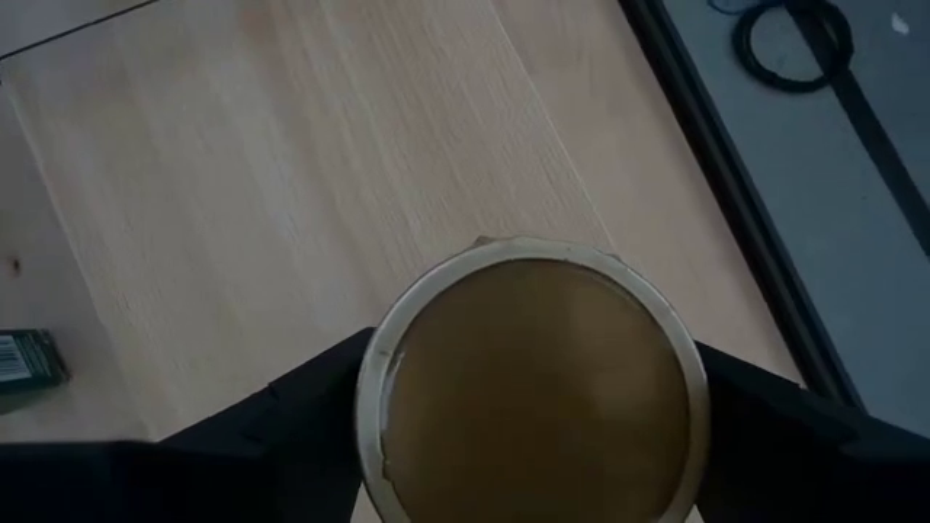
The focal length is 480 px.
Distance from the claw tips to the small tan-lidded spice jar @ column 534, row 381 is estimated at 1.2 inches.
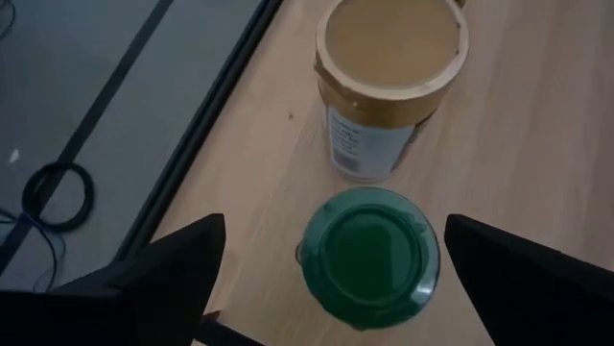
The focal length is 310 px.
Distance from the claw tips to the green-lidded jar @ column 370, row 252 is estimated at 0.5 inches.
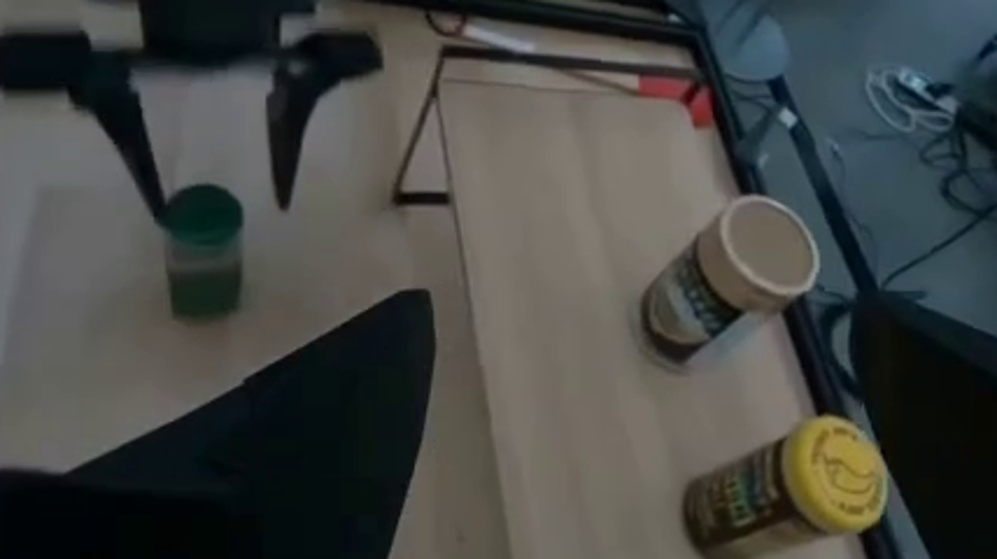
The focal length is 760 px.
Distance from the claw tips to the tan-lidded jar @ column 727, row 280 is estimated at 11.2 inches.
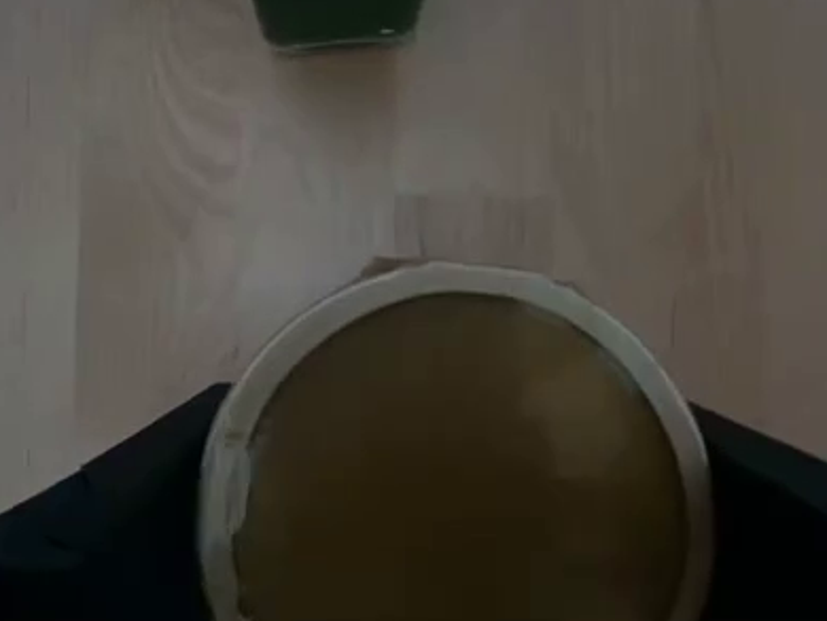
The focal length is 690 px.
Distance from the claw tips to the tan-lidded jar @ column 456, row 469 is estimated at 1.1 inches.
